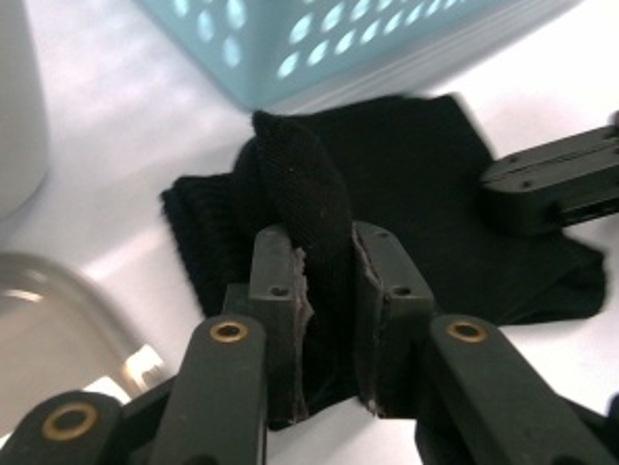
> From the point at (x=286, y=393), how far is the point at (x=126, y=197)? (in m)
Estimated: 0.090 m.
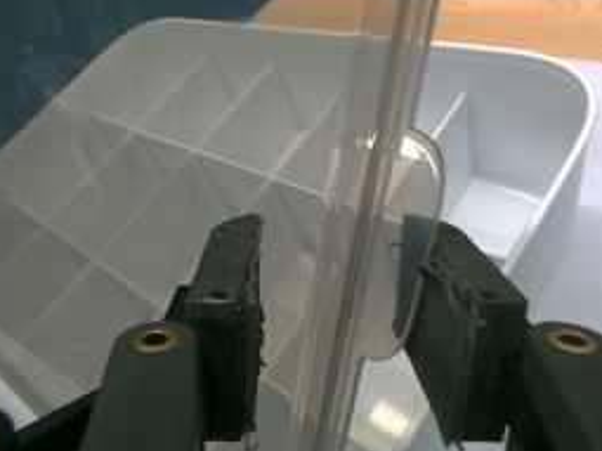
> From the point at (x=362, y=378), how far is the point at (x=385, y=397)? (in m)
Estimated: 0.013 m.
